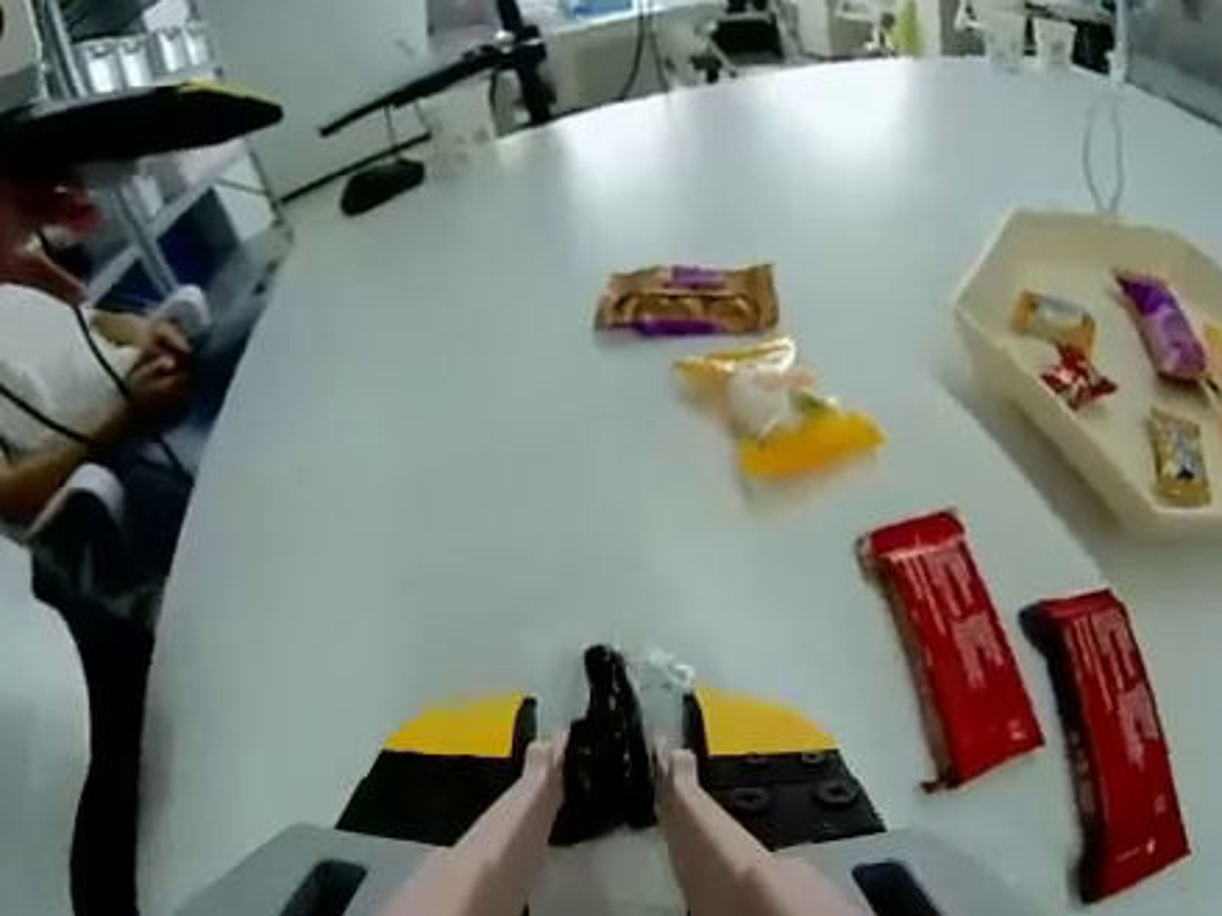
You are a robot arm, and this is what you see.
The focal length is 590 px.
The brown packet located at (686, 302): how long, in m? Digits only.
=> 0.084
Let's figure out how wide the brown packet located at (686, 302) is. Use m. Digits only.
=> 0.032
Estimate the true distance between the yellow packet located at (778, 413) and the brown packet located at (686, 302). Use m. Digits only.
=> 0.085
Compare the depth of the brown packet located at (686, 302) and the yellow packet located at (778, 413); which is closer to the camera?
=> yellow packet
